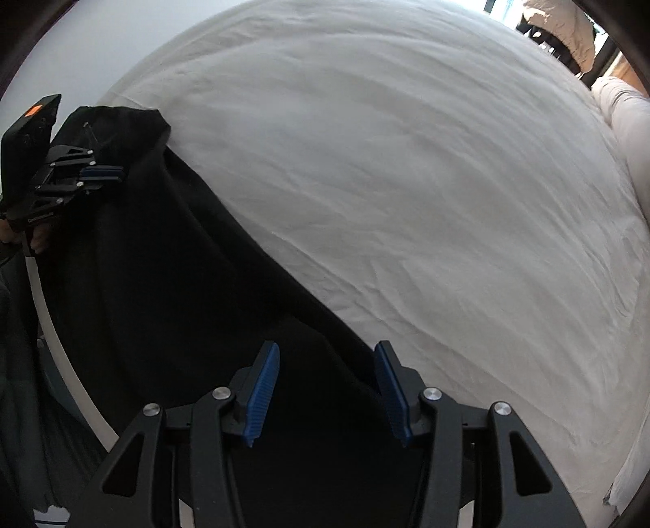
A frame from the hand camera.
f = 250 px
**Question:** Let me know the depth of pixel [145, 166]. Tell me briefly.
**Answer:** Maybe 14.1 centimetres.

**Question:** What's the 3D distance pixel [375, 225] to pixel [145, 166]? Tell me briefly.
**Answer:** Looks like 17.4 centimetres.

**Question:** How far is pixel [375, 225] from me, looking through this camera? Tell me briefly.
**Answer:** Roughly 13.0 centimetres from the viewpoint.

